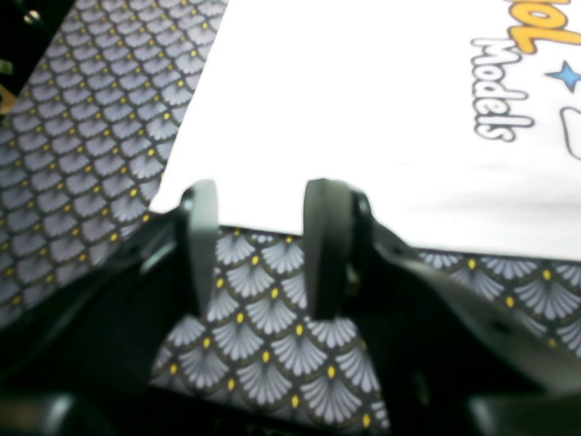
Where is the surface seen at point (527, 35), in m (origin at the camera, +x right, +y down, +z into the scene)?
(0.192, -0.149, 0.282)

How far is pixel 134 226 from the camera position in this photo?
0.826 feet

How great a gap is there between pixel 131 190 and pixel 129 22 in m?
0.230

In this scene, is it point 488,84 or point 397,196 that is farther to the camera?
point 488,84

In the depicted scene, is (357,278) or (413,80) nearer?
(357,278)

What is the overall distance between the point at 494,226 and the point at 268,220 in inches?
5.82

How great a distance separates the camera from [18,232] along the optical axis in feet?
0.859

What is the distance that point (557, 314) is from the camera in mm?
195

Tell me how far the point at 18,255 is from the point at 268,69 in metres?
0.269

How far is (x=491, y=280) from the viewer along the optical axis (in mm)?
206

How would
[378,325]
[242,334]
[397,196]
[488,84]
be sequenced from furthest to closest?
[488,84] > [397,196] > [242,334] > [378,325]

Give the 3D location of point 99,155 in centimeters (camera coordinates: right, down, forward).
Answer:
(-17.4, -5.7, 28.6)

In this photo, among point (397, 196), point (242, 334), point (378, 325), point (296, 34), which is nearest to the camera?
point (378, 325)

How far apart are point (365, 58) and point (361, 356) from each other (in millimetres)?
243

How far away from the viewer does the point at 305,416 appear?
18.5 cm

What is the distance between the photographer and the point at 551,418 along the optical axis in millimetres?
42

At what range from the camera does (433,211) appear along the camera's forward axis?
228mm

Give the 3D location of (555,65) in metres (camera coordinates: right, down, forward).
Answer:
(0.202, -0.117, 0.266)

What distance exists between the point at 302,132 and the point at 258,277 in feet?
0.406

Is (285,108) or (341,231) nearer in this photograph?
(341,231)

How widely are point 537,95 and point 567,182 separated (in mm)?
75

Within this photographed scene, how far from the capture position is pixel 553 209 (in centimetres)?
22.0

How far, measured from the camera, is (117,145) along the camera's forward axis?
28.9 centimetres
